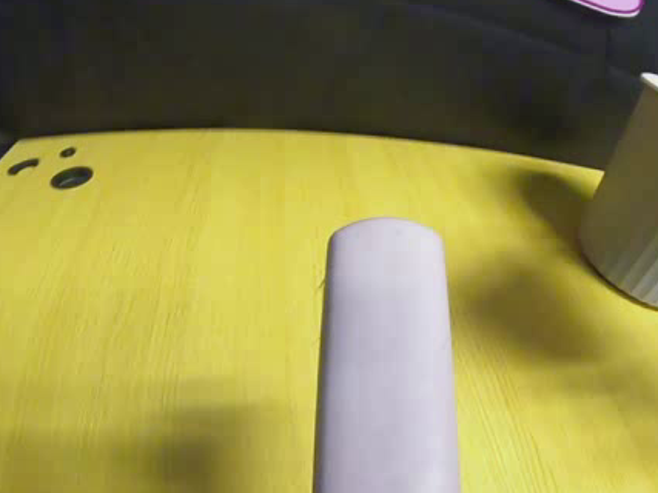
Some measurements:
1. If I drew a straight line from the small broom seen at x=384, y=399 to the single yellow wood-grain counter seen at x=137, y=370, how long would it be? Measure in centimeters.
About 28.1 centimeters, straight-line.
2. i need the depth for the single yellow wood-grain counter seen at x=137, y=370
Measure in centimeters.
That's 33.9 centimeters.
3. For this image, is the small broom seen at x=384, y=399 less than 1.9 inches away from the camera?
no
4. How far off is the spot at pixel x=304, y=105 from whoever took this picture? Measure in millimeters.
The depth is 657 millimeters.
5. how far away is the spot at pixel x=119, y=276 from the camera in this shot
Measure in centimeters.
The camera is 42.1 centimeters from the spot at pixel x=119, y=276.
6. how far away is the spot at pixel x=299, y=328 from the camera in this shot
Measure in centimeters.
Roughly 39.4 centimeters from the viewpoint.
